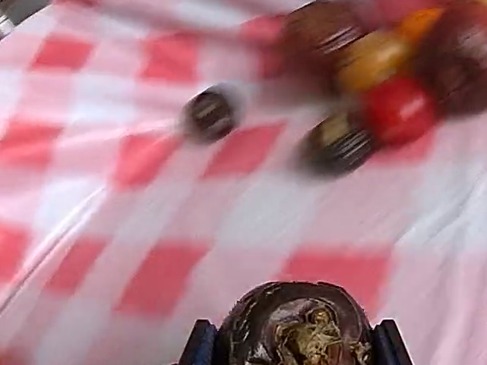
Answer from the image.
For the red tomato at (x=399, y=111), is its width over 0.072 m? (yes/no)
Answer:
no
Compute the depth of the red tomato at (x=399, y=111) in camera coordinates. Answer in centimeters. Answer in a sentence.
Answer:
The red tomato at (x=399, y=111) appears at a camera distance of 23.3 cm.
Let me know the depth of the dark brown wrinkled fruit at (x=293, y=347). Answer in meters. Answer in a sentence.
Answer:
From where the picture was taken, the dark brown wrinkled fruit at (x=293, y=347) is about 0.109 m away.
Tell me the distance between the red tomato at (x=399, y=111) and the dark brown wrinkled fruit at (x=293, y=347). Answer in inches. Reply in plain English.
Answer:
Straight-line distance, the red tomato at (x=399, y=111) to the dark brown wrinkled fruit at (x=293, y=347): 6.3 in.
